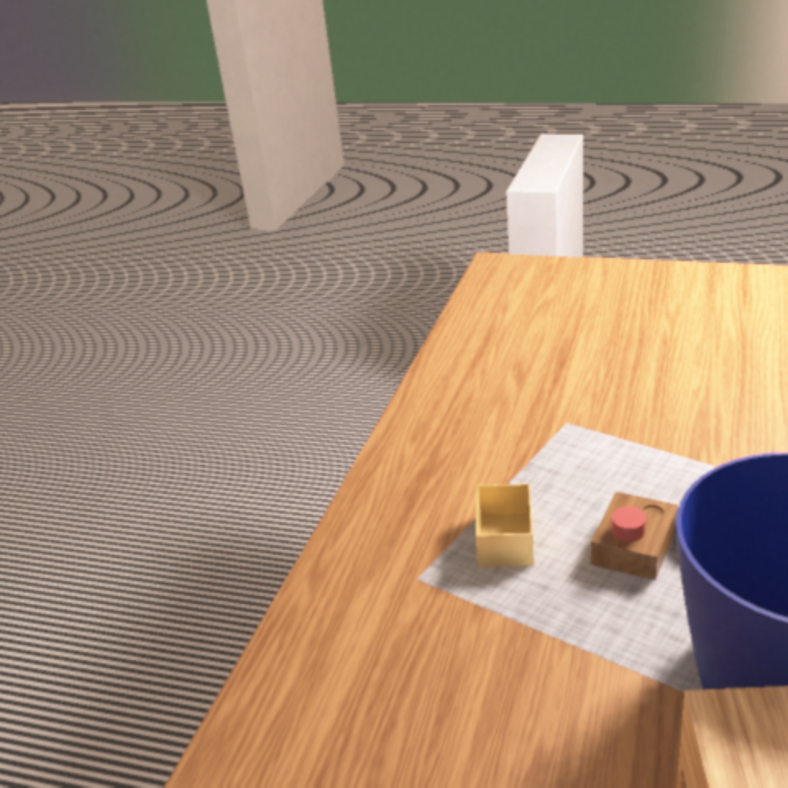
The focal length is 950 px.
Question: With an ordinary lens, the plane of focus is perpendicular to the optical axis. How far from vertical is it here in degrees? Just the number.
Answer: 31

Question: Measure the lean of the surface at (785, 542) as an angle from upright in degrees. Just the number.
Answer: 10

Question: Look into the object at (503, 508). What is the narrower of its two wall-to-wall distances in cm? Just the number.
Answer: 5.5

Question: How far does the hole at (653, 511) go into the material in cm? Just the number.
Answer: 0.3

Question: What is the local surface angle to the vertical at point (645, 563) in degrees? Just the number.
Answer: 1

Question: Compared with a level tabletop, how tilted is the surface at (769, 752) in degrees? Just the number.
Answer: 0

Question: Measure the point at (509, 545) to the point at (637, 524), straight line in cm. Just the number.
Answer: 13.2

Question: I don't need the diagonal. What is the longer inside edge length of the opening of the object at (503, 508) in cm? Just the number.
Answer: 8.1

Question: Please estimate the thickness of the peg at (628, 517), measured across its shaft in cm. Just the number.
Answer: 3.4

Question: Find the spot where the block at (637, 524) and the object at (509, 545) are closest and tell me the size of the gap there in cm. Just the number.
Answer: 5.8

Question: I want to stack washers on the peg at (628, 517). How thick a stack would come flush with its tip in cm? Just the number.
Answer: 1.8

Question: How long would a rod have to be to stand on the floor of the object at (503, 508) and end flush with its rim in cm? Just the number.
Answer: 4.1

